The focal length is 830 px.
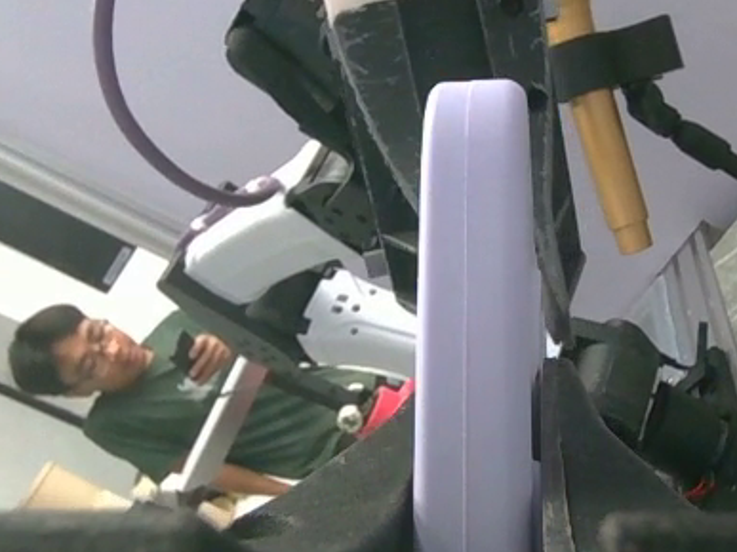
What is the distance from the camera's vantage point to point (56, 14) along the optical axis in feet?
2.768

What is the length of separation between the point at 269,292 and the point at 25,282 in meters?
3.172

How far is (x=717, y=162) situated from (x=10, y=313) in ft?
10.713

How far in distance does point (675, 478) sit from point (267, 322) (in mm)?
318

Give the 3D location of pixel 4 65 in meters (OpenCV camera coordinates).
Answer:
(-0.344, -0.204, 0.883)

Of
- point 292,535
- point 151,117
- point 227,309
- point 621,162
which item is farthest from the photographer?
point 151,117

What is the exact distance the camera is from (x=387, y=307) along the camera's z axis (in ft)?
2.042

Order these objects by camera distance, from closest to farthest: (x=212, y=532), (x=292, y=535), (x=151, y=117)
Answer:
(x=212, y=532)
(x=292, y=535)
(x=151, y=117)

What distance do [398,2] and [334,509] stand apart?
21.5 centimetres

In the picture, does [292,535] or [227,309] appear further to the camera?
[227,309]

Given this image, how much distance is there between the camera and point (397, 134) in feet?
0.867

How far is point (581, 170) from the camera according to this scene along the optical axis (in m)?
0.804

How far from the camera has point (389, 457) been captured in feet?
0.316

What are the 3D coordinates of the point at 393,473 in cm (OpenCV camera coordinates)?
(0.3, 2.1, 9.2)

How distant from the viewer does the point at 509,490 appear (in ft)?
0.270

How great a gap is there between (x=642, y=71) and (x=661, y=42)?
26mm

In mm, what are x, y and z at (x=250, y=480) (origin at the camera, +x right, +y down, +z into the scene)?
(-276, 499, 2125)

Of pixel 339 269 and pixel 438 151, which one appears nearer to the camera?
pixel 438 151

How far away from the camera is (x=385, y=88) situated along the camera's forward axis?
0.869 ft

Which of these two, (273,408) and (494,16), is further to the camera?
(273,408)

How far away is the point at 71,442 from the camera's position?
3491 millimetres

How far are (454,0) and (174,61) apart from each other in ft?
2.041

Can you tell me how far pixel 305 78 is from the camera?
0.364 meters
